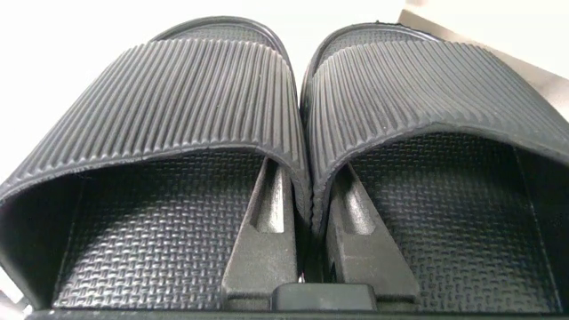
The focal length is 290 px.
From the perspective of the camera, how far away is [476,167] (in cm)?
12.2

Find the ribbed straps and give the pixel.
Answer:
(196, 106)
